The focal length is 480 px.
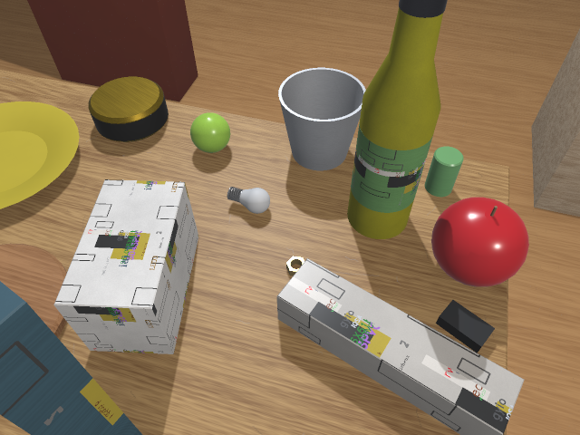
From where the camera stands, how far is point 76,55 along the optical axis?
178.7 centimetres

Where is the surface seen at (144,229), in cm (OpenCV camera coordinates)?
(-11.3, 0.9, 36.9)

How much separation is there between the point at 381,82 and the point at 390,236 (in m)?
0.161

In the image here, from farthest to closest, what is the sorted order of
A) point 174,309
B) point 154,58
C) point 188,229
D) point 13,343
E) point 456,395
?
point 154,58 → point 188,229 → point 174,309 → point 456,395 → point 13,343

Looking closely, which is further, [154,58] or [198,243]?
[154,58]

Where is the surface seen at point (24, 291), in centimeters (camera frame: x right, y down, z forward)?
(-22.7, 6.3, 40.8)

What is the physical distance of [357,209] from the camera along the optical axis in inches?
17.42

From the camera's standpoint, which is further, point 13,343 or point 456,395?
point 456,395

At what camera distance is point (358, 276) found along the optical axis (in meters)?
0.431

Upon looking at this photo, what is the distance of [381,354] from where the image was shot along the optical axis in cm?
34.3

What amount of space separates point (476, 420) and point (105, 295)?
0.265m

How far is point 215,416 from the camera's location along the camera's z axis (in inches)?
13.97

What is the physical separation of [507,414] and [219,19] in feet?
7.247

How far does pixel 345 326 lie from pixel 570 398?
102.2cm

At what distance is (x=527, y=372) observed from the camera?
3.758 feet

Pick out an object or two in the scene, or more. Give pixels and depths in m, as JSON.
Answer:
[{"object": "box", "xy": [131, 268], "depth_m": 0.346}, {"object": "can", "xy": [129, 109], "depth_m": 0.530}]

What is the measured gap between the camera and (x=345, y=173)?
0.513m

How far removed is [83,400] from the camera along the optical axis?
0.259m
